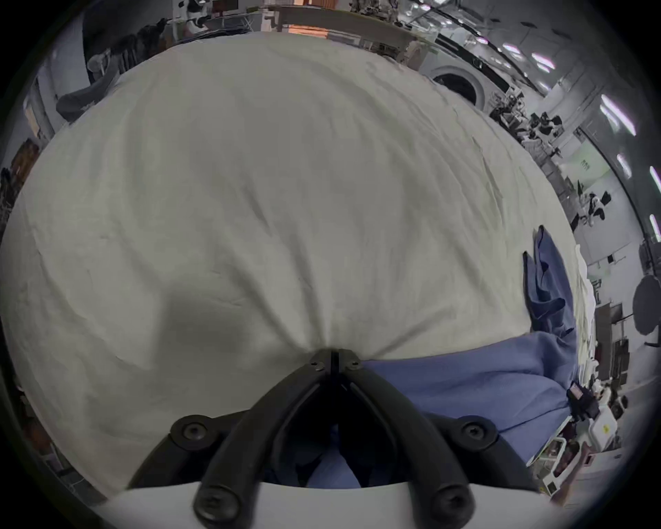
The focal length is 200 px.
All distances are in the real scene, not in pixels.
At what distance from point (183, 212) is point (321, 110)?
15.9 cm

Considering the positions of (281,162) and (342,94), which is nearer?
(281,162)

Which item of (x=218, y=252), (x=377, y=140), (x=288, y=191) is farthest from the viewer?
(x=377, y=140)

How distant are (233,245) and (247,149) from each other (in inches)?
3.05

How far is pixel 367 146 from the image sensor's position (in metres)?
0.152

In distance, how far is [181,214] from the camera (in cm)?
9.6

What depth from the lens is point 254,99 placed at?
0.475 ft

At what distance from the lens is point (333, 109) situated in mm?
163

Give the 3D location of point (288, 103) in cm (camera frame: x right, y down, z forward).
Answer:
(-4.3, -16.4, 15.2)

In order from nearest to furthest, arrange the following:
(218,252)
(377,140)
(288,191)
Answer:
1. (218,252)
2. (288,191)
3. (377,140)

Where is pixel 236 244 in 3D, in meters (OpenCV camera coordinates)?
(-0.054, -0.012, 0.103)

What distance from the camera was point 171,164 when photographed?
10.3 centimetres

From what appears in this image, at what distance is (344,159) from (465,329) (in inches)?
6.11

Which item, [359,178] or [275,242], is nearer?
[275,242]

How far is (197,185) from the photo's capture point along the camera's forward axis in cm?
10.4

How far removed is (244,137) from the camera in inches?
4.91

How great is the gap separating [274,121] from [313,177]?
7.6cm

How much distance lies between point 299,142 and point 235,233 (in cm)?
8.9

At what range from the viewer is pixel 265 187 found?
0.116m

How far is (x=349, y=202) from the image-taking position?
0.131 metres

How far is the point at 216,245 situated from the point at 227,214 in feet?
0.066

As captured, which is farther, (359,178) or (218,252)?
(359,178)

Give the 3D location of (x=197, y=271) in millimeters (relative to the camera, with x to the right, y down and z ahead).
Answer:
(-76, 4, 96)
